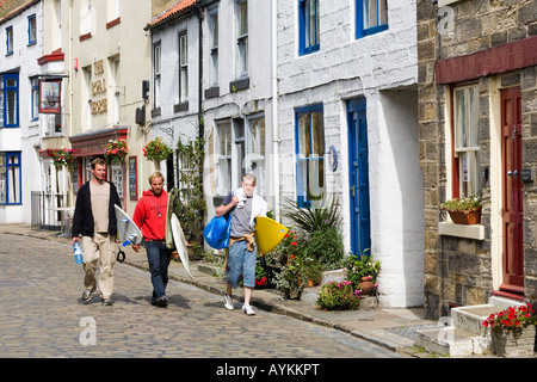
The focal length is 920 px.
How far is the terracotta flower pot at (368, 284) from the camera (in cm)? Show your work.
Endpoints: (367, 276), (367, 295)
Actual size: about 26.6 cm
Size in the image = 295 - 276 = 19 px
Distance from the camera = focal length * actual size / size in the image = 920 * 26.6 / 19 = 1288.0 cm
